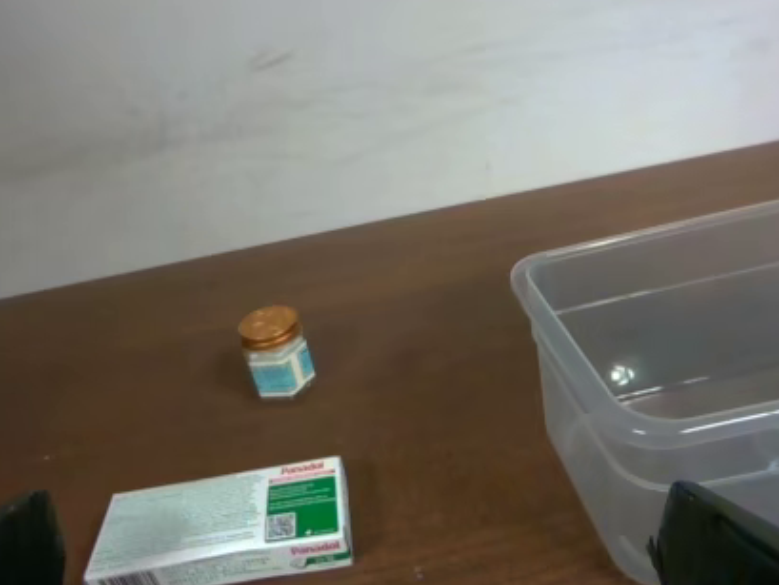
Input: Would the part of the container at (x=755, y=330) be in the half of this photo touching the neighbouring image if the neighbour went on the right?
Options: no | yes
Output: yes
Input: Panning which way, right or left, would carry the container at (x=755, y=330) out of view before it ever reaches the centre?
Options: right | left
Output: left
